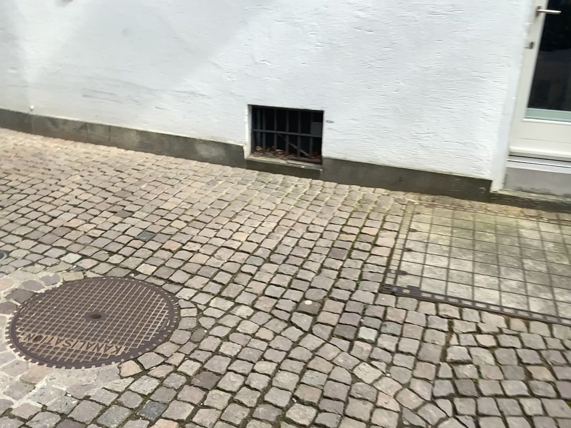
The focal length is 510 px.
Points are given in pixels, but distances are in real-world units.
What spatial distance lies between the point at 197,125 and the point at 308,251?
1.69 m

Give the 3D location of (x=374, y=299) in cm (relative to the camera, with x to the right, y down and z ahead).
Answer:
(45, 43, 258)

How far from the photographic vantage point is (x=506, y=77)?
3313 millimetres

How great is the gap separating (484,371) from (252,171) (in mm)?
2409

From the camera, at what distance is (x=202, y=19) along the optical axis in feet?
12.6

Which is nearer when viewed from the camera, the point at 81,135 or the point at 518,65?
the point at 518,65

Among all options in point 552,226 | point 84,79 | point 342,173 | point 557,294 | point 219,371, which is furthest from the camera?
point 84,79

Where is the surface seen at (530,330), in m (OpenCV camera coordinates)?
(1.13, 0.54, 2.35)

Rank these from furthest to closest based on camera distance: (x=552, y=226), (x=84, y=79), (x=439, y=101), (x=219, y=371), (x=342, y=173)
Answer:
(x=84, y=79) > (x=342, y=173) > (x=439, y=101) > (x=552, y=226) > (x=219, y=371)

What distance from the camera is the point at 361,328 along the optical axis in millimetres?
2385

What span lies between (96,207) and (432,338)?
90.3 inches

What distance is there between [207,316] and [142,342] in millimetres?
340

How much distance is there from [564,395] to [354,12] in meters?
2.60

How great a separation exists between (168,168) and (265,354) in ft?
7.30

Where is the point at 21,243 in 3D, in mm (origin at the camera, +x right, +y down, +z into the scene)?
(-1519, 172, 2966)

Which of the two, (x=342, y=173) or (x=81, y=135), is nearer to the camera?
(x=342, y=173)

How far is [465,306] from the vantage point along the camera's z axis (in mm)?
2510

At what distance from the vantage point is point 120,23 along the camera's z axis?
160 inches

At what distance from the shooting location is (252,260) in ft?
9.58

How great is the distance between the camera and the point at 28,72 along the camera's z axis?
4.53 m

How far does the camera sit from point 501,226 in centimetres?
325

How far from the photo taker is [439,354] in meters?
2.22

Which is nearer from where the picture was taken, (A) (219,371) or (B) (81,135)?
(A) (219,371)
